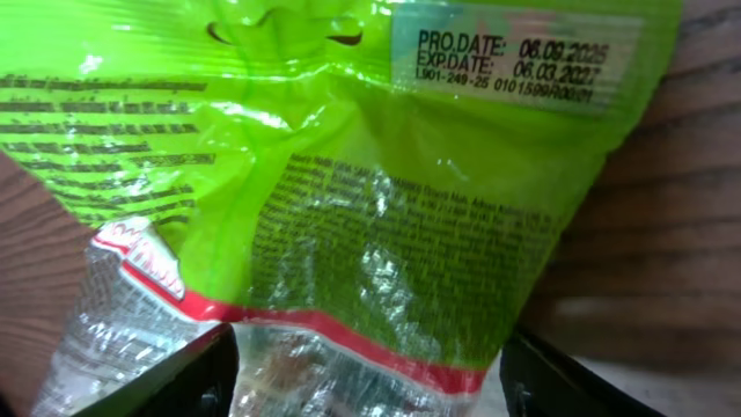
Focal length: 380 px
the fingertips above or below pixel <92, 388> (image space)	above
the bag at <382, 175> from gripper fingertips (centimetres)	4.5
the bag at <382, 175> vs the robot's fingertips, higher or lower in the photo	higher
